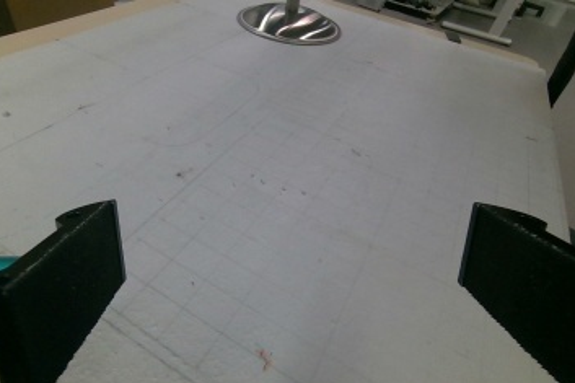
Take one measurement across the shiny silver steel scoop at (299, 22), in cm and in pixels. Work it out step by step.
True size ≈ 14.3 cm
Edges: (240, 22), (336, 22)
Size in pixels = 336 − 240 = 96 px
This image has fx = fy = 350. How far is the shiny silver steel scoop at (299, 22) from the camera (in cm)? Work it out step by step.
Depth = focal length × true size / size in pixels = 350 × 14.3 / 96 = 52.1 cm
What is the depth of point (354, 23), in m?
0.60
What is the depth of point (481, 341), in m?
0.19
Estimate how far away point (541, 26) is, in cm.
275.9
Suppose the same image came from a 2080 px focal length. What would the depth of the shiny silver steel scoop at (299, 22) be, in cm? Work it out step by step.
Depth = focal length × true size / size in pixels = 2080 × 14.3 / 96 = 309.8 cm
